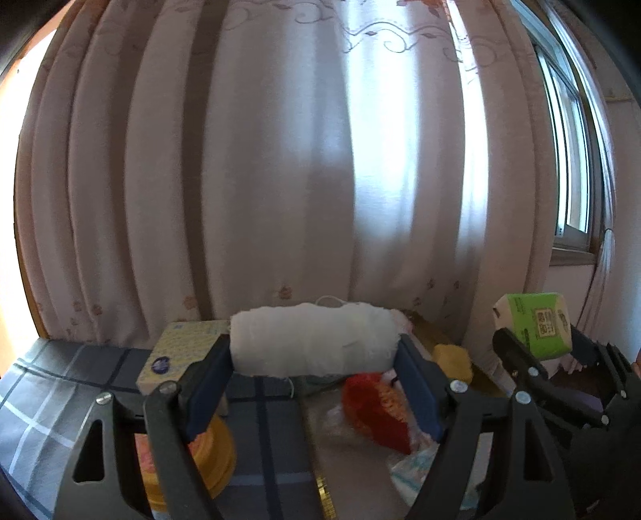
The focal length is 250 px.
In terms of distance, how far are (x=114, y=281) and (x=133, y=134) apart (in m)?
0.198

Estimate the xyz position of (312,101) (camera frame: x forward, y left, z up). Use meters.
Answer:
(0.236, 0.001, 0.201)

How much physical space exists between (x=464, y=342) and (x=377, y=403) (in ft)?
0.901

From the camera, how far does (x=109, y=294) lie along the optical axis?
0.260m

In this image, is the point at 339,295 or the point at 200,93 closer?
the point at 200,93

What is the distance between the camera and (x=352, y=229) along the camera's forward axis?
1.025 feet

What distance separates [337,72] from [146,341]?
0.475m

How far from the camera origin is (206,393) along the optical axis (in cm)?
7.4

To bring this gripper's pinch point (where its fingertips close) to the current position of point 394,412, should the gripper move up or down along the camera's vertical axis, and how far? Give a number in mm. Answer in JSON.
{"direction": "down", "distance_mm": 72}

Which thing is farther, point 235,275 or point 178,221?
point 235,275

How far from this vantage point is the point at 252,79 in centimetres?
21.7

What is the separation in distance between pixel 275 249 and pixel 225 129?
0.163 metres

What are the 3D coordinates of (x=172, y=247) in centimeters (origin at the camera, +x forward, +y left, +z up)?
(26.6, 17.4, 3.3)

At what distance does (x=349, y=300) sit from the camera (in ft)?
1.190

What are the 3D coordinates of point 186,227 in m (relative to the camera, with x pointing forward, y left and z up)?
(0.270, 0.157, 0.057)

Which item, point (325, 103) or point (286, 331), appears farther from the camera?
point (325, 103)

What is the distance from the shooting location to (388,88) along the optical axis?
0.871 feet

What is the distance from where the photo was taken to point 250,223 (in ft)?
0.936

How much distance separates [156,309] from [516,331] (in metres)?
0.395

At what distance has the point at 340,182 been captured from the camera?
286mm

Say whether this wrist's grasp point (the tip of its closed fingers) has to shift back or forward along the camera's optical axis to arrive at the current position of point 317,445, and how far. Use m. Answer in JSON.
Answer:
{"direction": "forward", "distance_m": 0.057}

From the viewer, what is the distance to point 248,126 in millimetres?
240

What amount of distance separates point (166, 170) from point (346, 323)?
0.263 m

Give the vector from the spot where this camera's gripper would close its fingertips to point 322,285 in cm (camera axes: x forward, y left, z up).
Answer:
(20.6, -1.2, 1.9)

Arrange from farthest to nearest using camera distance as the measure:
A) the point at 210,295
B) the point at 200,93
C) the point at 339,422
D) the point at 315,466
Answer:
the point at 210,295, the point at 200,93, the point at 339,422, the point at 315,466

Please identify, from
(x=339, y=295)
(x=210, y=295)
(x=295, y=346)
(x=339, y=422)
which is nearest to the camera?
(x=295, y=346)

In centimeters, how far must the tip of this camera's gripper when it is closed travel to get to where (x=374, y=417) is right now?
9.0
